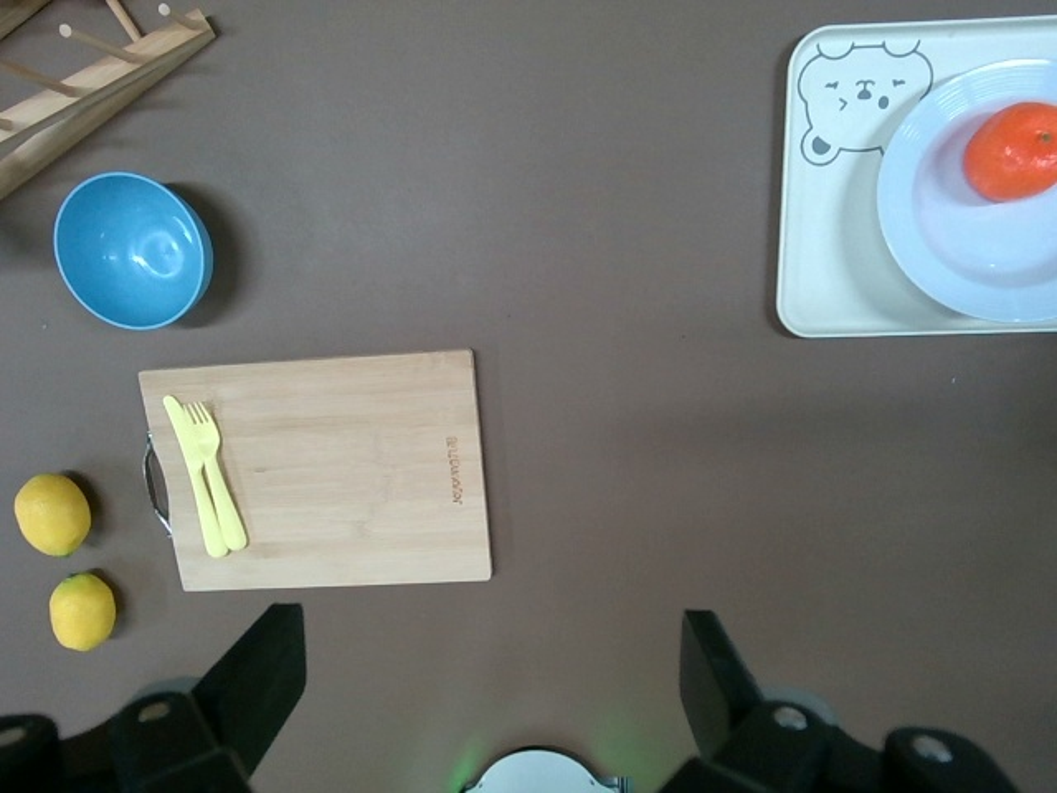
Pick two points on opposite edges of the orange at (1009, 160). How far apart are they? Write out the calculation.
True size ≈ 7.6 cm
Opposite edges: (1009, 106), (1009, 200)
Size in the image = 200 − 106 = 94 px
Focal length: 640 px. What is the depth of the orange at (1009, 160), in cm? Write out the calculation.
Depth = focal length × true size / size in the image = 640 × 7.6 / 94 = 51.7 cm
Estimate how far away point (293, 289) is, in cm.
61.6
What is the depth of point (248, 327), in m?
0.63
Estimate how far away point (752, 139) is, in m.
0.57
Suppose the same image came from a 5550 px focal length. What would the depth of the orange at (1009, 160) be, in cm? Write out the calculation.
Depth = focal length × true size / size in the image = 5550 × 7.6 / 94 = 448.7 cm
